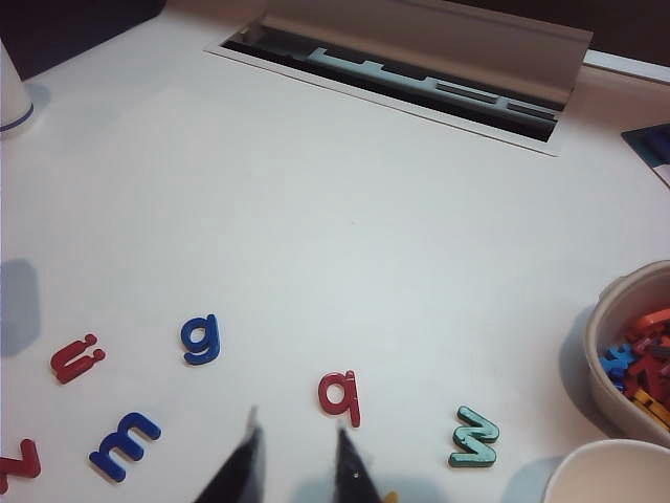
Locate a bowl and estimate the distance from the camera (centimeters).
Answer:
[624, 305], 27.5 centimeters

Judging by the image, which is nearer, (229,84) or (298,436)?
(298,436)

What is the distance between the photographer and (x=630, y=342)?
11.33 inches

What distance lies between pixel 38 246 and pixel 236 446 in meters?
0.230

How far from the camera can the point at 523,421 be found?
0.270 m

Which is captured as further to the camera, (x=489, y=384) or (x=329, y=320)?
(x=329, y=320)

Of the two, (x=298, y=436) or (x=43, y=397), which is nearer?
(x=298, y=436)

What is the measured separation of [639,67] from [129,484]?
56.6 cm

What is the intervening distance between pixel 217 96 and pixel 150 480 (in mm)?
362

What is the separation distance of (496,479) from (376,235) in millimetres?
180

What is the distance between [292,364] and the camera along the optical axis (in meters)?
0.297

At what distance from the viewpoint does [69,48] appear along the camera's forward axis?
0.540m

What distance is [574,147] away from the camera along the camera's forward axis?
16.38 inches

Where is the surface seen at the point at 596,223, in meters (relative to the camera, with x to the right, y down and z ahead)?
(0.192, -0.020, 0.360)

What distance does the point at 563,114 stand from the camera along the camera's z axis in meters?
0.445

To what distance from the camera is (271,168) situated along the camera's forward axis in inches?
16.33

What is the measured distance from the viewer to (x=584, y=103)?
455 millimetres

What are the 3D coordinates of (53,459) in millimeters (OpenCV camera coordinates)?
(-161, 117, 267)
